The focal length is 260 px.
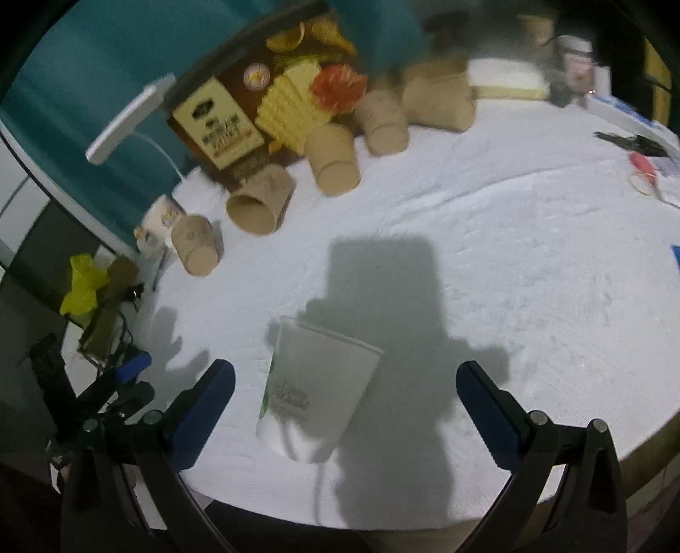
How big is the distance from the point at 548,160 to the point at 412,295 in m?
0.235

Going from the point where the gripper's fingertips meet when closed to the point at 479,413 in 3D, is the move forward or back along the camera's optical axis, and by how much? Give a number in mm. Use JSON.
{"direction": "back", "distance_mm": 48}

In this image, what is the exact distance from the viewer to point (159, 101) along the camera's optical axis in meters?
0.274

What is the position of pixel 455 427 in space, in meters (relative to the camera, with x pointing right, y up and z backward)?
(0.078, -0.101, -0.153)

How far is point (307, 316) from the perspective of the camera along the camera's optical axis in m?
0.253

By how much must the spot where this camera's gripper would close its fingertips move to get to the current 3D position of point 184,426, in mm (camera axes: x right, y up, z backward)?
(-51, -8, 68)

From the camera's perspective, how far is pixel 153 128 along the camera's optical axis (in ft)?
1.340

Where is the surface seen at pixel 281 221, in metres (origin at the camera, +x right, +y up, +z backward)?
(-0.089, 0.087, -0.352)

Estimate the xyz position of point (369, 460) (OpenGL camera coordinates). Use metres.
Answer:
(0.018, -0.134, -0.166)

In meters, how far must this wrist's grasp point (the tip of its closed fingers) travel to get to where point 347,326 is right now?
0.101

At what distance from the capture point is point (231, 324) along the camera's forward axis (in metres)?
0.297

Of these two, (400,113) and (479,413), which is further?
(400,113)

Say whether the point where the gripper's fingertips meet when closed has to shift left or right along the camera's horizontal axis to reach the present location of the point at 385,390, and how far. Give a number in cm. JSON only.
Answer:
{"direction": "right", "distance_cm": 3.0}

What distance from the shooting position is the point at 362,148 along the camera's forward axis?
0.359m

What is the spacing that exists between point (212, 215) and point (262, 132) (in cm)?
21.1

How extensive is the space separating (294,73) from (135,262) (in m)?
0.716

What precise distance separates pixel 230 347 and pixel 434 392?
22.7cm

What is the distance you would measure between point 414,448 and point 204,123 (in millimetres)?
533

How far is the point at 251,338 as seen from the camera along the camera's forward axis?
0.272 metres

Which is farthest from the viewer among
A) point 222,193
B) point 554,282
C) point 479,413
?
point 222,193

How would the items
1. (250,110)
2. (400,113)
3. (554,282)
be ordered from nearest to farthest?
(554,282) → (400,113) → (250,110)

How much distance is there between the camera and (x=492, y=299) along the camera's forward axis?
183 mm

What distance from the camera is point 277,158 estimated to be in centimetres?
42.9

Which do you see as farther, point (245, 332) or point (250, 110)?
point (250, 110)

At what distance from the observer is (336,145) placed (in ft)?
1.000

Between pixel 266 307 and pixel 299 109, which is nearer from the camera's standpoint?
pixel 266 307

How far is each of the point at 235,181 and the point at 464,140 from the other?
42.1cm
